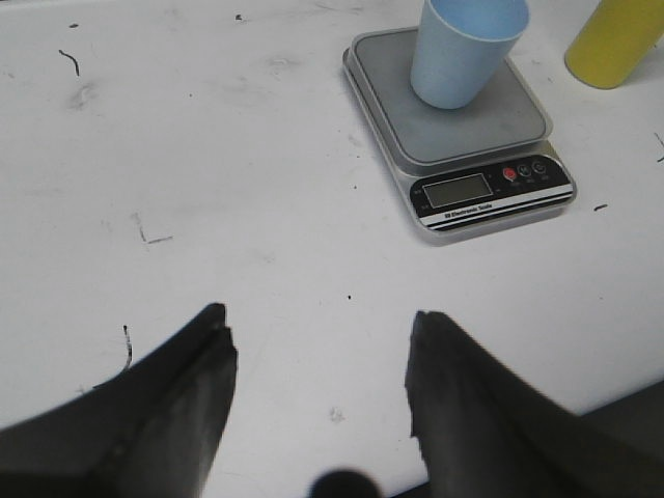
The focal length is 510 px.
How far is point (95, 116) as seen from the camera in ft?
1.367

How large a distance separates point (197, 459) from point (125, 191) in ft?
1.075

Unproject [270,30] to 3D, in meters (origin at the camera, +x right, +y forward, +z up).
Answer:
(-0.060, 0.494, 0.189)

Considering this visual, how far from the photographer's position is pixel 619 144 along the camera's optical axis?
0.482 metres

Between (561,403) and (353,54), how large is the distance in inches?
12.42

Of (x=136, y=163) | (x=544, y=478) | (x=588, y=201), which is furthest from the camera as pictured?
(x=588, y=201)

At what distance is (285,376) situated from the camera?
33.5 centimetres

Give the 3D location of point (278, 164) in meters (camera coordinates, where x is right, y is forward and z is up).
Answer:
(-0.045, 0.418, 0.051)

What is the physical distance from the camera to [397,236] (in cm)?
39.9

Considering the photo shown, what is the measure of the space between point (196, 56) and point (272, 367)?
291mm

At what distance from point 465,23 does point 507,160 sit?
11.5 centimetres

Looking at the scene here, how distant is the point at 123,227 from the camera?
0.372m

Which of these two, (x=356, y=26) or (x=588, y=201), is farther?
(x=356, y=26)

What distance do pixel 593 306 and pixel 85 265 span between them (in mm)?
374

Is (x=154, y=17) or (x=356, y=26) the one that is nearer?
(x=154, y=17)

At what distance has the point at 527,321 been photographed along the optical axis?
1.240 feet

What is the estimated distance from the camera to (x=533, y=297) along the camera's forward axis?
389mm

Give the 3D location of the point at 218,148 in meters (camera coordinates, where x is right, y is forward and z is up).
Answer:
(-0.094, 0.417, 0.063)

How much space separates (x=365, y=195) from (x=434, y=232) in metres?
0.066

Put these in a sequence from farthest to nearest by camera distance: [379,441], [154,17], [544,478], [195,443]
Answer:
1. [154,17]
2. [379,441]
3. [195,443]
4. [544,478]

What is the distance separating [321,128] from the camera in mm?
443

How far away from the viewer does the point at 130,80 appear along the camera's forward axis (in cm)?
44.0

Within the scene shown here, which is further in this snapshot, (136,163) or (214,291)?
(136,163)
